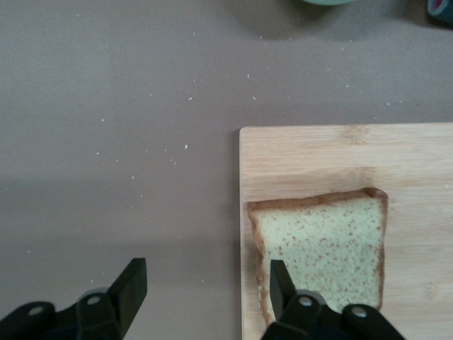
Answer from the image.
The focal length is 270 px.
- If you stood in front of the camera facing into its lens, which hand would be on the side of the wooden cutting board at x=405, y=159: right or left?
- Left.
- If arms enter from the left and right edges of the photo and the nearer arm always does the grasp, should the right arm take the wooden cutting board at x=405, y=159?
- Yes.
